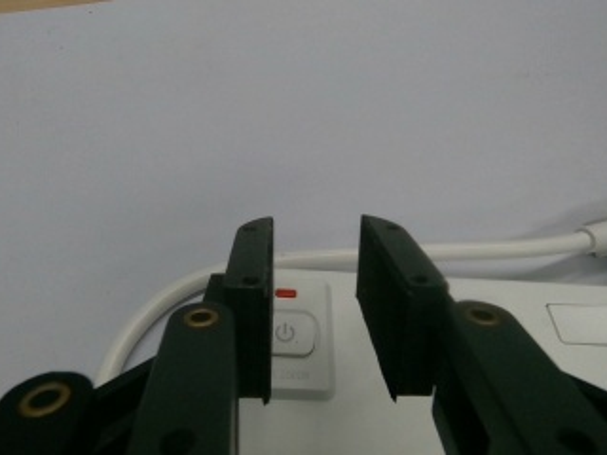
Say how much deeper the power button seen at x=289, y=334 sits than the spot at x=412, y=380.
48mm.
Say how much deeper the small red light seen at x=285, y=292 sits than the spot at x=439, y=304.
60mm.
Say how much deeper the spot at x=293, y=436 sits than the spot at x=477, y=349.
47mm.
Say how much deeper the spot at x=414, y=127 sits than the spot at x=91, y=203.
55mm.
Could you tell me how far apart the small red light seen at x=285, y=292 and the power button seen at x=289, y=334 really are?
14mm.
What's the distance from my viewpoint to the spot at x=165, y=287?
154mm.
